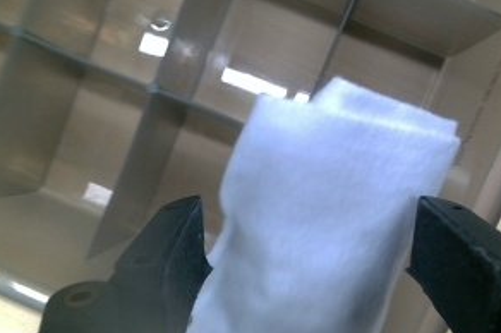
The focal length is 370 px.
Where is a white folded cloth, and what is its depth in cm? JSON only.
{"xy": [325, 217], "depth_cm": 10.0}
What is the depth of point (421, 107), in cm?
18.8
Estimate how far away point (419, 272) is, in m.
0.094
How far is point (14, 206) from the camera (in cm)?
16.8
